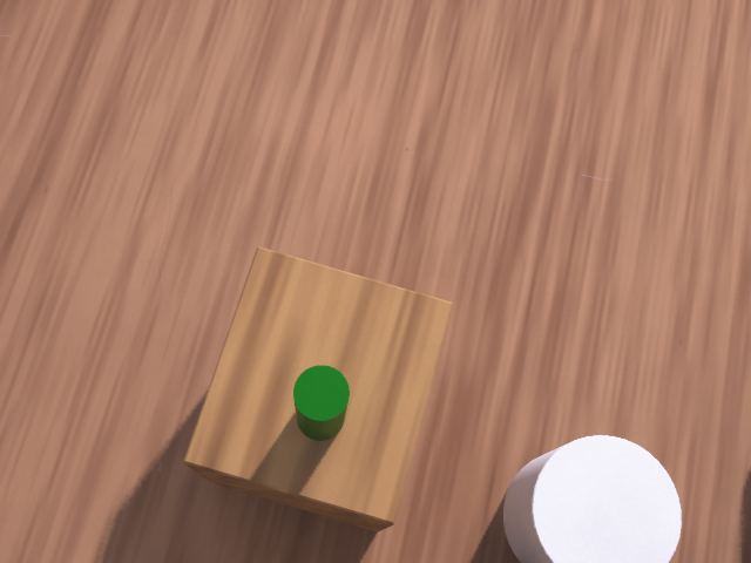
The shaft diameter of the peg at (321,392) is 12 millimeters.
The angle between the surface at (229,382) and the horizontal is 0°.
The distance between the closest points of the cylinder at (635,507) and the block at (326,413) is 37 millimeters.
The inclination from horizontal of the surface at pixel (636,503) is 0°.
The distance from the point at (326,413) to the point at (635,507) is 106 millimeters.
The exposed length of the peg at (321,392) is 35 millimeters.
